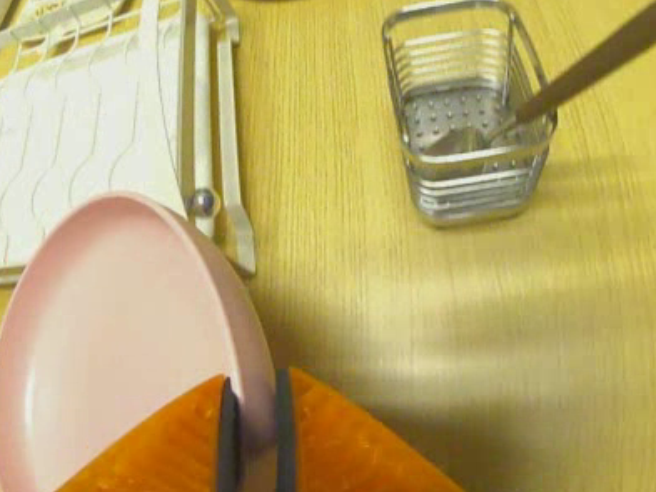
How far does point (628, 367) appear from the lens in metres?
0.248

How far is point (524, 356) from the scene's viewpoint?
0.268m

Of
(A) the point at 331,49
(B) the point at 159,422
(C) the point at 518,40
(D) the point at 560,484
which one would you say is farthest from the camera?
(A) the point at 331,49

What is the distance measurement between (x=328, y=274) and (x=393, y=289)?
0.131ft

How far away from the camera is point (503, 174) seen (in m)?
0.273

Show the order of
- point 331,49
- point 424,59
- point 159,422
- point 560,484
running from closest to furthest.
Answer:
point 159,422 → point 560,484 → point 424,59 → point 331,49

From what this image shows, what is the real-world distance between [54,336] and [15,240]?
0.180 m

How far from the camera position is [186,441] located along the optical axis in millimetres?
110

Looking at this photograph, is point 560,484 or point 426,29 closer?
point 560,484

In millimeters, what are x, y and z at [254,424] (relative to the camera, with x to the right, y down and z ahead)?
(-17, 52, 130)

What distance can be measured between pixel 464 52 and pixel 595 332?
19.3 cm

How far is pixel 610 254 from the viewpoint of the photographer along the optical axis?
277 millimetres

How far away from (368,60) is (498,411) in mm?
283

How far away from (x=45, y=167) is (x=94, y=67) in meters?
0.116

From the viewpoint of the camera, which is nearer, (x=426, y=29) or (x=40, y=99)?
(x=426, y=29)

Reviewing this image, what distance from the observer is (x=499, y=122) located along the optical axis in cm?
29.5

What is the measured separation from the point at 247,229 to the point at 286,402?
21.7 centimetres

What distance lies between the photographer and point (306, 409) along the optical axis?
0.128 m

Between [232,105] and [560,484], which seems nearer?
[560,484]

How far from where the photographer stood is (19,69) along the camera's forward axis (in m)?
0.471

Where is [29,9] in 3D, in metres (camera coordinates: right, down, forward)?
(-0.338, -0.301, 0.498)

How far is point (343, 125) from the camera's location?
36.0 cm

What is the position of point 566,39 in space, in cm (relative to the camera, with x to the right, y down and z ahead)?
(17.5, -16.0, 33.8)
